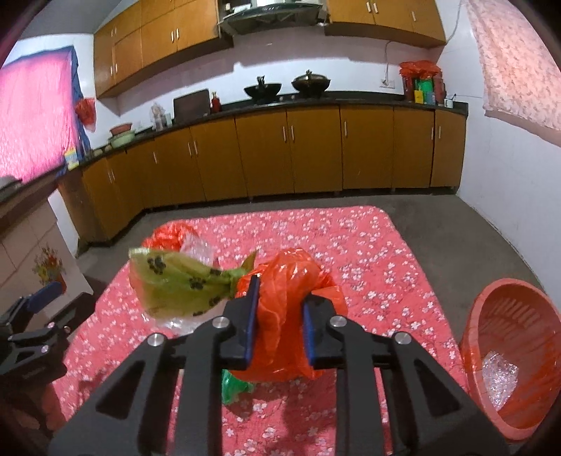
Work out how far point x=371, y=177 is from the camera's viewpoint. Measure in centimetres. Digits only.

152.6

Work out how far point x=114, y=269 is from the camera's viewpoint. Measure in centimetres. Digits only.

117.1

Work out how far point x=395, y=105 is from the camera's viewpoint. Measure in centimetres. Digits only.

120.2

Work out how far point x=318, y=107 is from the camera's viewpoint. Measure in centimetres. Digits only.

130.0

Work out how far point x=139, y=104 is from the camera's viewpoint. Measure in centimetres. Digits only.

176.8

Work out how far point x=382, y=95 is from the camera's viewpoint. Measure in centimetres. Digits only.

158.8

